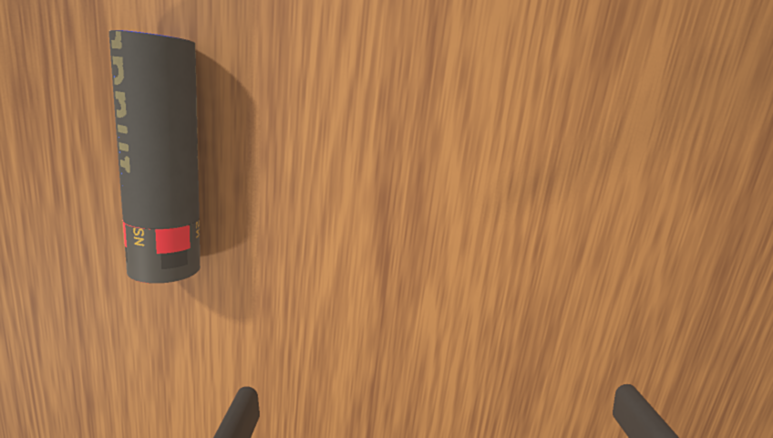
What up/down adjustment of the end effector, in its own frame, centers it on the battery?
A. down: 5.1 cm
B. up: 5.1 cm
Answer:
B
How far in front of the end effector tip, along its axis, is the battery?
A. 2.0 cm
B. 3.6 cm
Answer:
B
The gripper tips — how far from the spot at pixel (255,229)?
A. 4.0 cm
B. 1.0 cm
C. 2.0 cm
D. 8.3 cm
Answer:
D
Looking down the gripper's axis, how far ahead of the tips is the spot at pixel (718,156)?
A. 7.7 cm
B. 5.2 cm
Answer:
B
